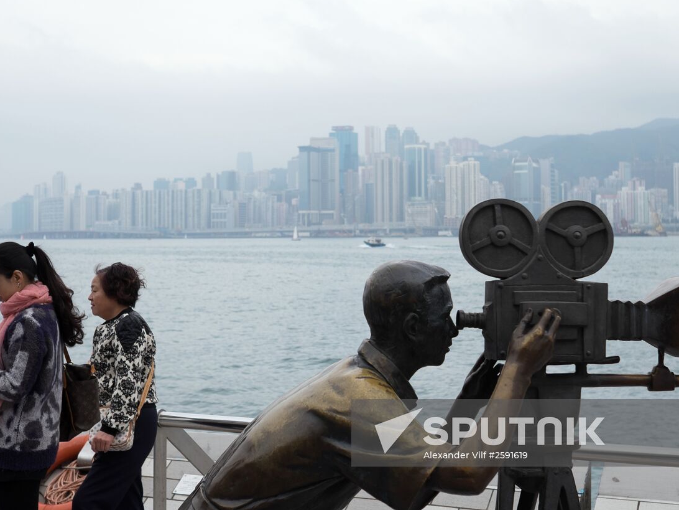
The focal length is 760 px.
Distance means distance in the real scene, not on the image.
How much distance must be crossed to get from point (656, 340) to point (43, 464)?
94.3 inches

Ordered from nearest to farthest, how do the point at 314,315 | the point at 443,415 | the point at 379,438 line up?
the point at 379,438 → the point at 443,415 → the point at 314,315

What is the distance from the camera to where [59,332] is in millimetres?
3228

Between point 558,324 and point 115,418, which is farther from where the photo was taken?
point 115,418

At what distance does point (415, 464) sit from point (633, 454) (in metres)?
1.40

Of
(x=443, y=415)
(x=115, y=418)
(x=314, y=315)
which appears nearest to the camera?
(x=443, y=415)

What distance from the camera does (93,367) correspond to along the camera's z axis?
333 centimetres

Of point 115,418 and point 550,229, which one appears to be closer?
point 550,229

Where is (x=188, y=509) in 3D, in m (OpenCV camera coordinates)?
(-0.38, 0.63, 1.89)

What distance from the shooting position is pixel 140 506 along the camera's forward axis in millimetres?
3555

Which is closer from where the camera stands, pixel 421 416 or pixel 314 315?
pixel 421 416

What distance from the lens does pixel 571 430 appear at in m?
1.89

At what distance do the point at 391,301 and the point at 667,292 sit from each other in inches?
25.4

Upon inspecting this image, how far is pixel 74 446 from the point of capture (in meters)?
3.93

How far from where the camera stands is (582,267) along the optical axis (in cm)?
184

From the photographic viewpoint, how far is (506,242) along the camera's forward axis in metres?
1.83

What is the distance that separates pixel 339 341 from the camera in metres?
30.0

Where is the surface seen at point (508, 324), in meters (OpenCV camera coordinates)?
(0.39, 0.16, 1.79)

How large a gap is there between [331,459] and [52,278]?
1964 mm

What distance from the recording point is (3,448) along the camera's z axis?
118 inches

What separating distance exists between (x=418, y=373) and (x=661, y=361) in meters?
21.5

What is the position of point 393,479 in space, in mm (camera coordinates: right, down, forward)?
(118, 493, 1685)

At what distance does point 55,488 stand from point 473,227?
2912 mm
